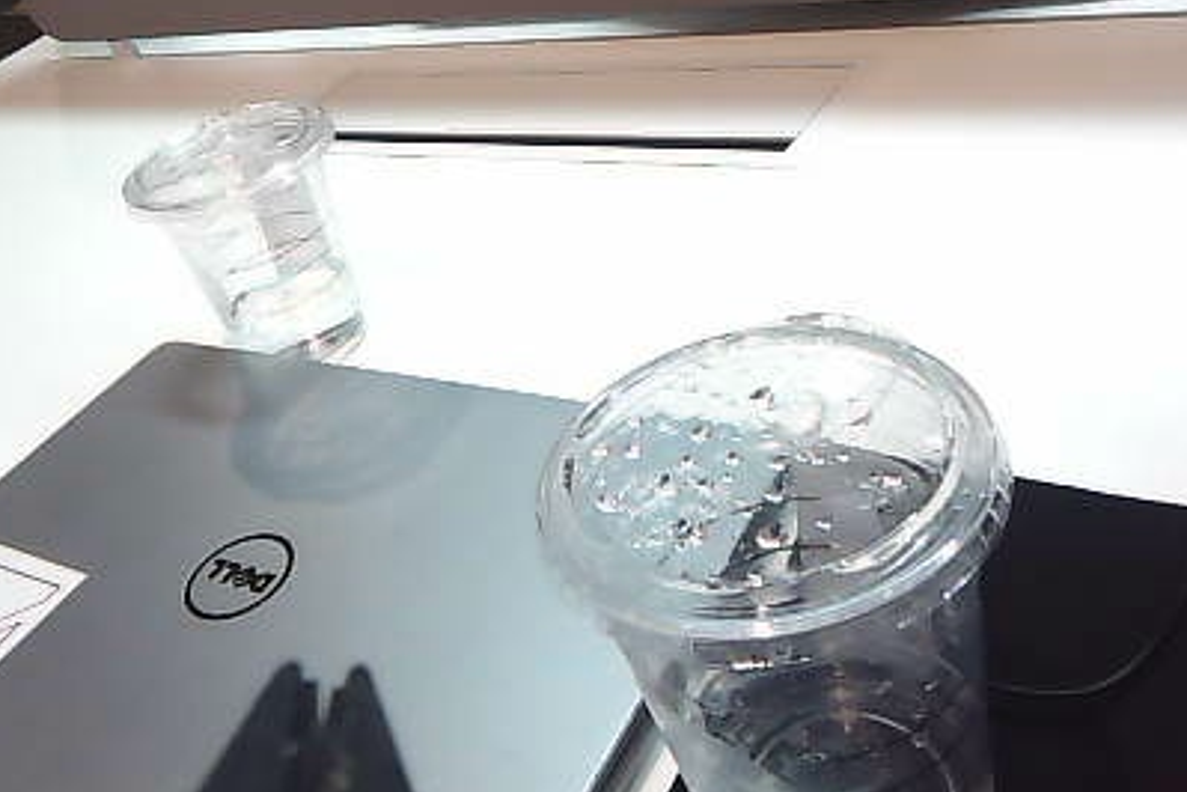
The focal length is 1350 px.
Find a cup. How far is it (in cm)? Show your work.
Location: (774, 507)
Edges: (599, 617), (980, 617)
Apparent span = 980 - 599 = 381 px
Physical span ~ 7.6 cm
Distance from the camera = focal length * physical span / apparent span = 1350 * 7.6 / 381 = 26.9 cm
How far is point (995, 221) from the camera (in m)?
0.553
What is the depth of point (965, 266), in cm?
53.2
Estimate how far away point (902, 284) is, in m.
0.535
